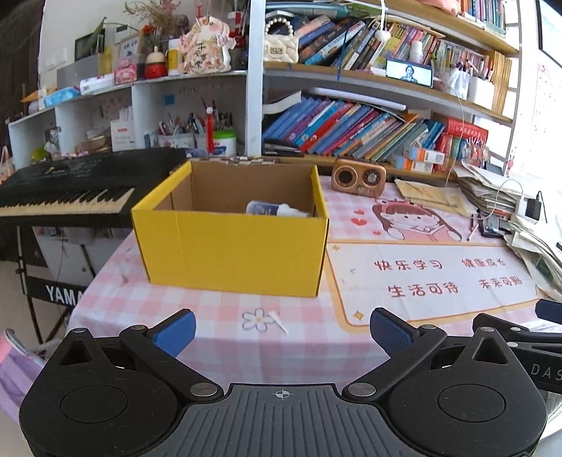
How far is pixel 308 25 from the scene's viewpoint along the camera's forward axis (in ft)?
2.047

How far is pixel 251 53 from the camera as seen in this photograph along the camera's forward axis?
2.037 ft

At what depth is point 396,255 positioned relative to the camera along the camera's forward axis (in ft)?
1.446

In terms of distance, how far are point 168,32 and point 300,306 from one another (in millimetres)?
924

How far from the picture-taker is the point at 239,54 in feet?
2.227

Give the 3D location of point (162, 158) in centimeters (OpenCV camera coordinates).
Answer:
(-34.3, -20.8, 71.1)

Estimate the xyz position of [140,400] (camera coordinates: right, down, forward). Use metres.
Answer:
(-0.034, 0.040, 0.048)

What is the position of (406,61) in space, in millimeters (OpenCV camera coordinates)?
(379, -518, 647)

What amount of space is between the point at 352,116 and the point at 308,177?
44.7cm

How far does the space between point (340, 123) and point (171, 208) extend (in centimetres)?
61.4

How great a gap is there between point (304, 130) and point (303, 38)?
0.303m

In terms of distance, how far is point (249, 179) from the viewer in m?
0.484

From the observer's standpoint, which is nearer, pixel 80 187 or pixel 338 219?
pixel 338 219

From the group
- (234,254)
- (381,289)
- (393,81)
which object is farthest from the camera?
(393,81)

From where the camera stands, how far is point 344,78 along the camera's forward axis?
70.7 cm

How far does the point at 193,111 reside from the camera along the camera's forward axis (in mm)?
941

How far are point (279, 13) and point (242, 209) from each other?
56.5 cm

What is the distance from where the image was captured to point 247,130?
2.422ft

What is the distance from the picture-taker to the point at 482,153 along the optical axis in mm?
763

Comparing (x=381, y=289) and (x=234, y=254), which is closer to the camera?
(x=234, y=254)

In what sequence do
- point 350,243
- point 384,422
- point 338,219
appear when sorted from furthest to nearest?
point 338,219 > point 350,243 > point 384,422

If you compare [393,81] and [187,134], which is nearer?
[393,81]

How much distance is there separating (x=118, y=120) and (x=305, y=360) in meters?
0.983
